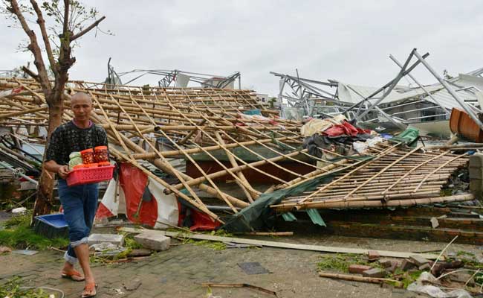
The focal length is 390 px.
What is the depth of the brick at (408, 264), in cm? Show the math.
Opposite edges: (400, 265), (416, 265)
Physical span ≈ 12.4 cm
Apparent span = 416 − 400 = 16 px
Distance = focal length × physical span ÷ apparent span = 390 × 12.4 ÷ 16 = 302.2 cm
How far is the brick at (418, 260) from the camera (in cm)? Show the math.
Opposite edges: (410, 255), (427, 263)
Physical span ≈ 14.5 cm
Apparent span = √((427 − 410)² + (263 − 255)²) = 19 px
Distance = focal length × physical span ÷ apparent span = 390 × 14.5 ÷ 19 = 297.6 cm
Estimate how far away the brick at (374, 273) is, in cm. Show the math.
Opposite edges: (362, 272), (386, 272)
Physical span ≈ 18.4 cm
Apparent span = 386 − 362 = 24 px
Distance = focal length × physical span ÷ apparent span = 390 × 18.4 ÷ 24 = 299.0 cm
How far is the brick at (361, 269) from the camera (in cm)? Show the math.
Opposite edges: (347, 267), (370, 268)
Physical span ≈ 18.5 cm
Apparent span = √((370 − 347)² + (268 − 267)²) = 23 px
Distance = focal length × physical span ÷ apparent span = 390 × 18.5 ÷ 23 = 313.7 cm
